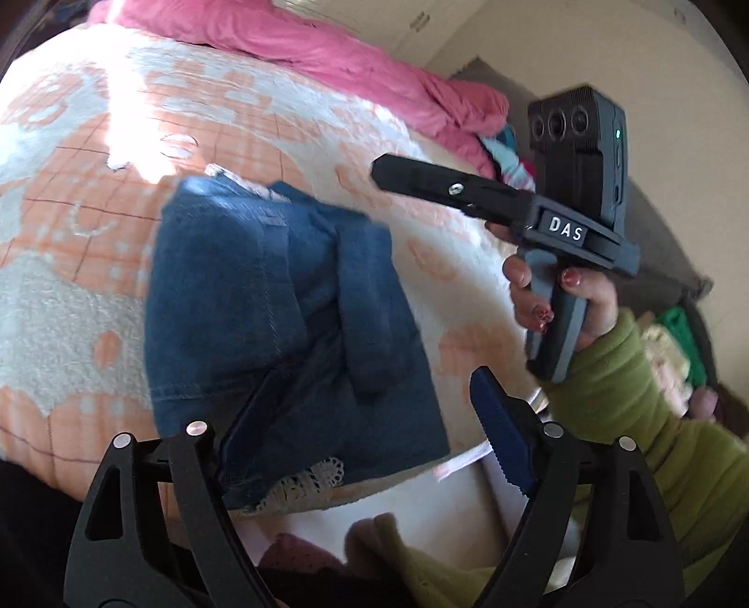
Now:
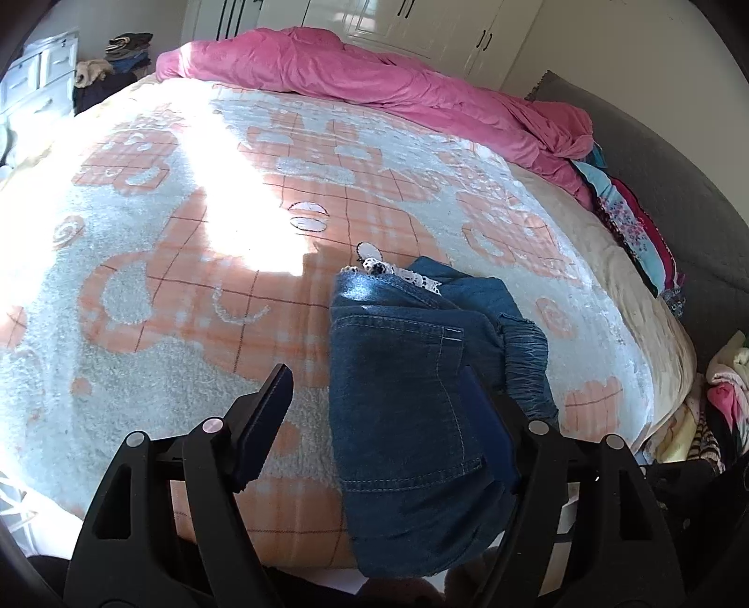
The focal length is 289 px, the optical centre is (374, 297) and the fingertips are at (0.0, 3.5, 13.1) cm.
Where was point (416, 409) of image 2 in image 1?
[229, 302]
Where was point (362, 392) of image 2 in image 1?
[173, 284]
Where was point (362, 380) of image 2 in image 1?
[175, 270]
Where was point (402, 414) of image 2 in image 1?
[212, 307]
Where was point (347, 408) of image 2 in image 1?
[156, 303]
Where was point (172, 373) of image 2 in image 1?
[24, 285]
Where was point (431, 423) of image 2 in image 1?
[242, 318]
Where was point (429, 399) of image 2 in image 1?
[243, 290]
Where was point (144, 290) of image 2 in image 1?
[18, 211]
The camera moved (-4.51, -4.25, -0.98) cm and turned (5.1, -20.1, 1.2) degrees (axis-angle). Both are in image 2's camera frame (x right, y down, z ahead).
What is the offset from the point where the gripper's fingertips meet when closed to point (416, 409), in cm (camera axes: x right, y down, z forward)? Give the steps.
Same point in image 1: (229, 302)
Lens distortion: too large to triangulate
Depth by eye ≈ 14.1 cm
Right of the camera ≈ 2.2 cm
Down from the camera ≈ 5.8 cm
Offset = (right, down, depth) − fingertips = (2.2, 5.8, 14.1) − (0.0, 3.5, 13.1) = (2.2, 2.3, 1.0) cm
Between the fingers? no
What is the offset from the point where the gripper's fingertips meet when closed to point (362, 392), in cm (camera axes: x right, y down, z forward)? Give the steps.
Same point in image 1: (173, 284)
Lens distortion: large, but it has little effect on this depth
Corrected for the turn = (173, 284) rotated by (-5.1, 20.1, -1.2) degrees = (298, 313)
Disparity in y = 313 − 392 = -79 px
Pixels from centre = 313 − 297 = 16 px
Depth = (focal length × move down − pixels from centre × move ahead) / disparity = (289 × (-4.25) − 16 × (-0.98)) / (-79) = (-1228.25 − (-15.68)) / (-79) = -1212.57 / (-79) = 15.3 cm
Right of the camera ≈ -0.7 cm
Down from the camera ≈ 5.2 cm
Offset = (right, down, depth) − fingertips = (-0.7, 5.2, 15.3) − (0.0, 3.5, 13.1) = (-0.7, 1.7, 2.2) cm
Between the fingers? no
